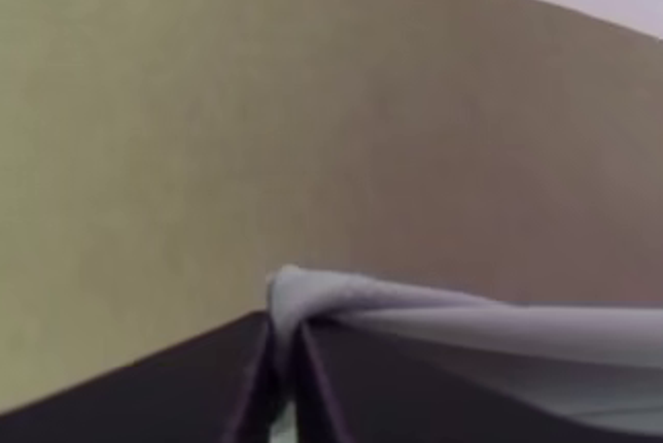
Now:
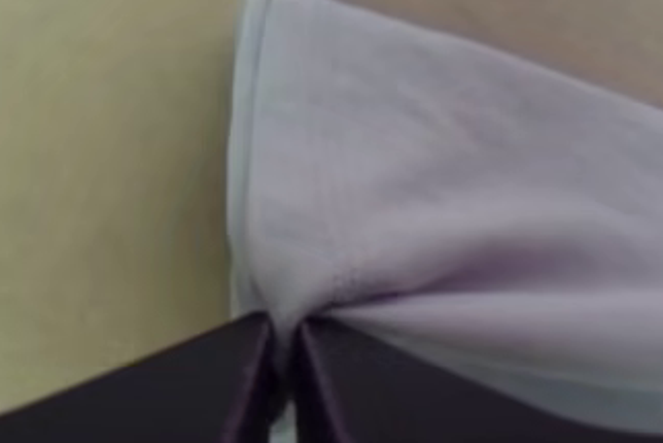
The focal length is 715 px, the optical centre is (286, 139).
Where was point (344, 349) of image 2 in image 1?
on the gripper
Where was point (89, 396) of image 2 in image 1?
on the gripper
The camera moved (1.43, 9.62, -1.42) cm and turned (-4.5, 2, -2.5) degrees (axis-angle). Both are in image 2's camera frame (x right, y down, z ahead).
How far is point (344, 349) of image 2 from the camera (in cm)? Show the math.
Match in image 1: it moves with the camera, so can't triangulate
Depth by eye ≈ 8.3 cm
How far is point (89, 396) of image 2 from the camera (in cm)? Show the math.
Match in image 1: it moves with the camera, so can't triangulate
Depth by eye ≈ 6.3 cm
